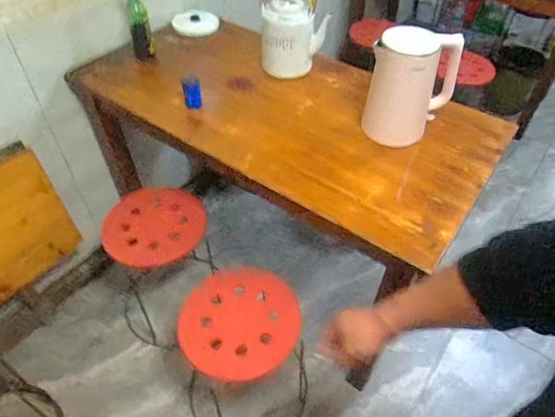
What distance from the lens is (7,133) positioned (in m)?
1.158

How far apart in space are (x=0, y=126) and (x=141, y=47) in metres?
0.418

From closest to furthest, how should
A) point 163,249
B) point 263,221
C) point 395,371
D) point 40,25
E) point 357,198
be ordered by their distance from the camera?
point 357,198 < point 40,25 < point 163,249 < point 395,371 < point 263,221

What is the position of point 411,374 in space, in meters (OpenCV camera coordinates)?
(0.410, 0.504, 1.338)

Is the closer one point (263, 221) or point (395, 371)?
point (395, 371)

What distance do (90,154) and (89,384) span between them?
2.266ft

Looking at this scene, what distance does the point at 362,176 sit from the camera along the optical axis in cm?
95.8

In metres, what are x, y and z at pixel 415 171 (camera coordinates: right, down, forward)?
(0.308, -0.083, 0.956)

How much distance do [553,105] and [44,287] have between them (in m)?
2.008

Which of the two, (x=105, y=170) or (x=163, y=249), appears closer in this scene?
(x=163, y=249)

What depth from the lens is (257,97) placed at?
106.8 centimetres

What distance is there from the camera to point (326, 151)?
101.5cm

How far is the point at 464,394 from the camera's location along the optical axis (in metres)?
1.262

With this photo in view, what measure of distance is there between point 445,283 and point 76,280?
1.317 m

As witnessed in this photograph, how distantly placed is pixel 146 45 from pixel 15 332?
979 millimetres

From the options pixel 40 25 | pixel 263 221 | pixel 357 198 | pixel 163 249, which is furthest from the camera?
pixel 263 221

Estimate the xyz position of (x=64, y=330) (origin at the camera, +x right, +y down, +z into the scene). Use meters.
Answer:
(-0.658, 0.376, 1.392)

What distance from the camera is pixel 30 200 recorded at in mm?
1239

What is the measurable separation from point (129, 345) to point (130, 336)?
0.029m

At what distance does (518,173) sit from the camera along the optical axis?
1668mm

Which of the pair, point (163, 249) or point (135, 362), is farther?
point (135, 362)

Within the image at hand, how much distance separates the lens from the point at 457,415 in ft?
4.059

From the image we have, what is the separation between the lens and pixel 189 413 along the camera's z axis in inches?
50.96
